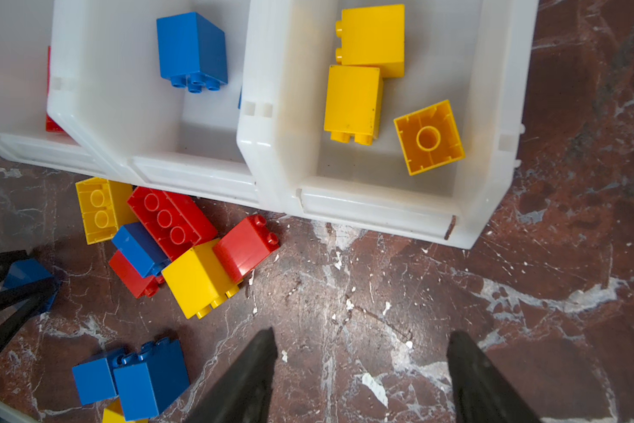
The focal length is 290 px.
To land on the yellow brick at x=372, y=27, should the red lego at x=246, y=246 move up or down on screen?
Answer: Up.
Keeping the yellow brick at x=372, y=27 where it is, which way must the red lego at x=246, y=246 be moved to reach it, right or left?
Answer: Right.
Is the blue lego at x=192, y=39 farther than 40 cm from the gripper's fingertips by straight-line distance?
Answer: No.
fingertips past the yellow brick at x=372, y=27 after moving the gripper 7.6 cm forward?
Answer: No.
